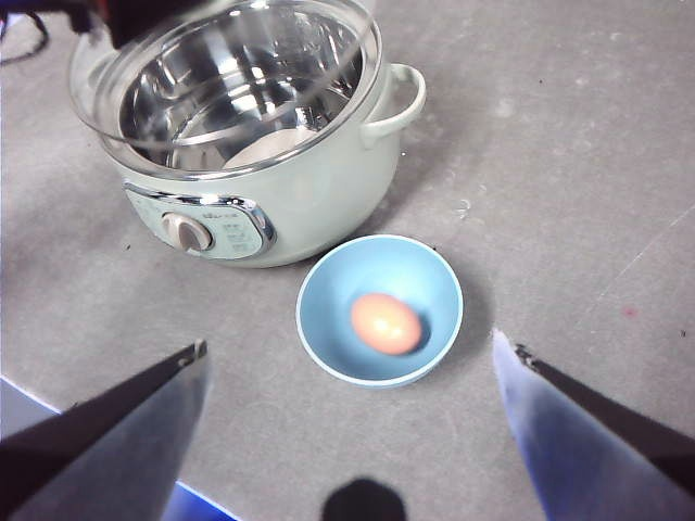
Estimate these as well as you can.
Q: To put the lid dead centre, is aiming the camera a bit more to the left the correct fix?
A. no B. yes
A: B
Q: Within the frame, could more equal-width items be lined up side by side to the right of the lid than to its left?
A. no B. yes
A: B
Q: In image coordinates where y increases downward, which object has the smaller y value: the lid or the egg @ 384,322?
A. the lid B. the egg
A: A
